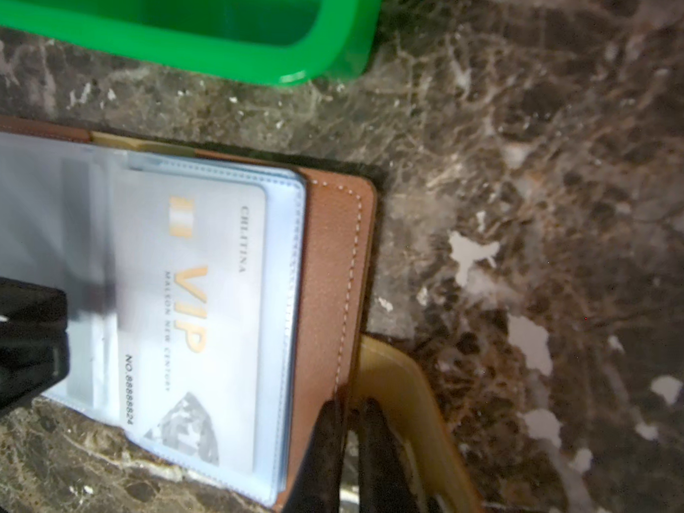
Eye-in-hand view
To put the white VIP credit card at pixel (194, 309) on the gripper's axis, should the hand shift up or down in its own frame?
up
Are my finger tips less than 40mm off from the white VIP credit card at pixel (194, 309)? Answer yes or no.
no
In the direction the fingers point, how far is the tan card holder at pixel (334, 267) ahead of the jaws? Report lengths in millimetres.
around 14mm
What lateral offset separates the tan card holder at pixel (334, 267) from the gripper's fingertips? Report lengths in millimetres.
2mm left
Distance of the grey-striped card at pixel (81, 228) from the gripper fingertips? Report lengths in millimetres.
around 105mm
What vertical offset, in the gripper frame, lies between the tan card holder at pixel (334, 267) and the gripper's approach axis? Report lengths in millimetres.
38mm up
